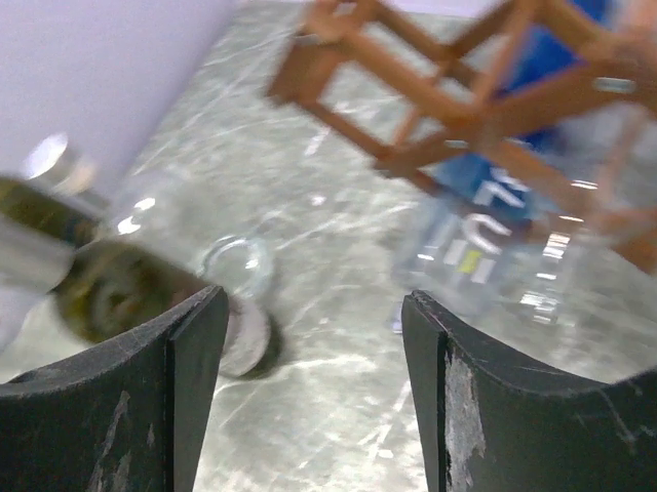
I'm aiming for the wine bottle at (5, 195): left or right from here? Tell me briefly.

Pretty sure it's left.

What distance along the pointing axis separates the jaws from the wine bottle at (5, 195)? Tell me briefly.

I'd say 18.5 cm.

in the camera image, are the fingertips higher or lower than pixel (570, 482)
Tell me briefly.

In the camera image, the fingertips appear higher than pixel (570, 482).

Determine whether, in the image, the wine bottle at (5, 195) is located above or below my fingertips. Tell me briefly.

The wine bottle at (5, 195) appears above the fingertips in the image.

